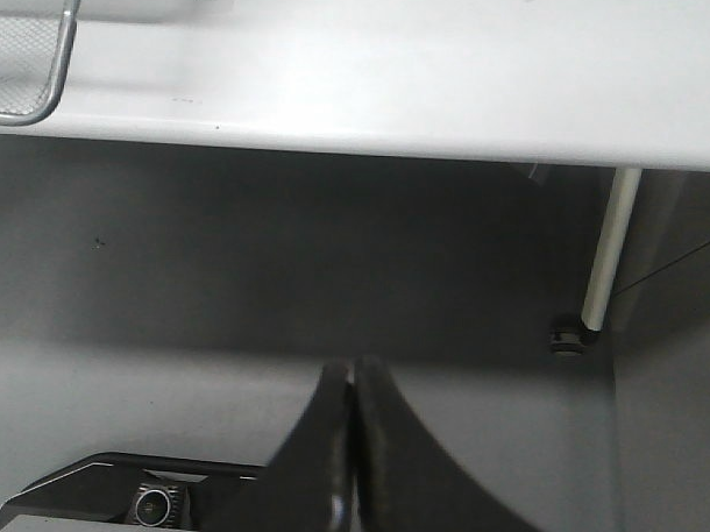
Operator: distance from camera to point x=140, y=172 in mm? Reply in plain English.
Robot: Point x=140, y=172 is at a depth of 1210 millimeters.
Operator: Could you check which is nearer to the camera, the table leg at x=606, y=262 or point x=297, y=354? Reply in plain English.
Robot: Of the table leg at x=606, y=262 and point x=297, y=354, the shallower in depth is the table leg at x=606, y=262.
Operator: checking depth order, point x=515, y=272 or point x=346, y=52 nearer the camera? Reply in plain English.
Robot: Point x=515, y=272 and point x=346, y=52 differ in depth, and the closer of them is point x=346, y=52.
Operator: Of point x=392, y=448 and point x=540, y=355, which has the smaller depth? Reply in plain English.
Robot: Of point x=392, y=448 and point x=540, y=355, the lower depth value goes to point x=392, y=448.
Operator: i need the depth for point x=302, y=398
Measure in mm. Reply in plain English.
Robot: Point x=302, y=398 is at a depth of 1100 millimeters.
